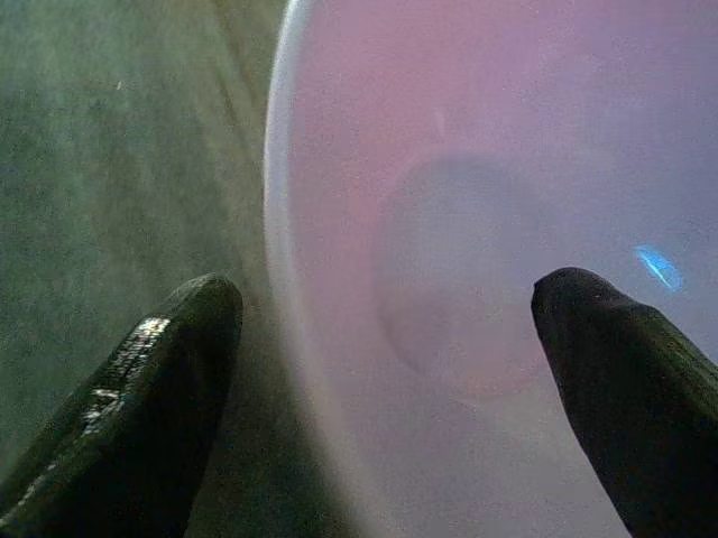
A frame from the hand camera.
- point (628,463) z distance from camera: 7 centimetres
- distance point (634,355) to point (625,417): 1 centimetre
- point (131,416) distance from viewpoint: 6 centimetres
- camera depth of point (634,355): 7 centimetres
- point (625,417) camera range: 7 centimetres
